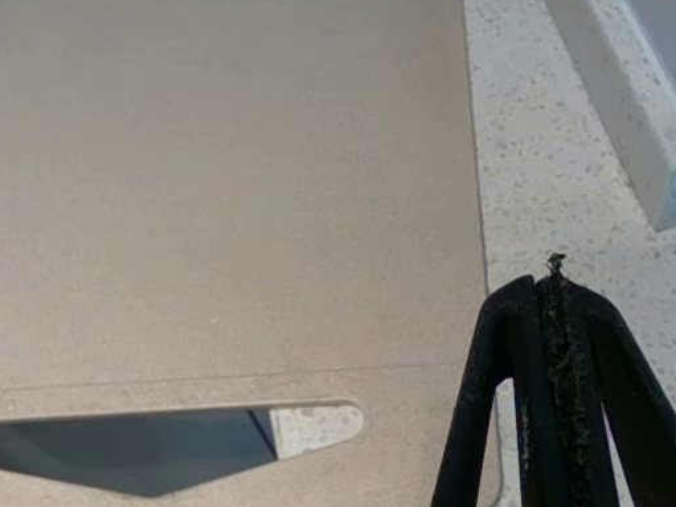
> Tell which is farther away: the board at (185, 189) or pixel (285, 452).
the board at (185, 189)
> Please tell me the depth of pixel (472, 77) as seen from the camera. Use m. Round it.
0.38 metres
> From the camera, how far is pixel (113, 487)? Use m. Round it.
0.32 metres
